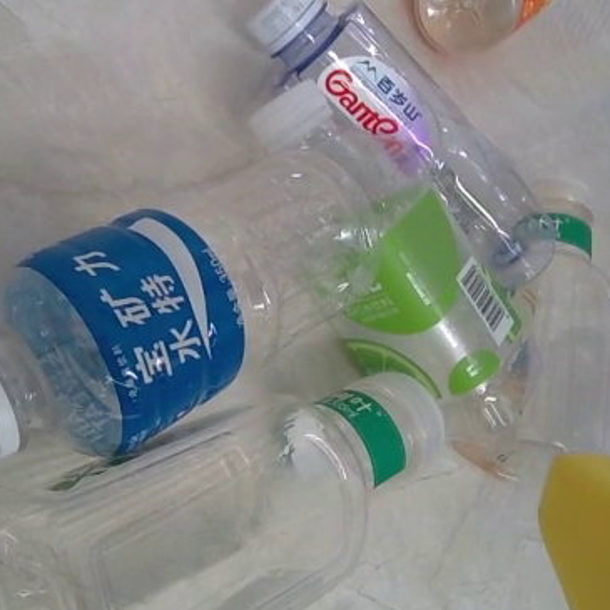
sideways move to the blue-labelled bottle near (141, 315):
1.8 cm left
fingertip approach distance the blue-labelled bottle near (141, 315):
7.7 cm
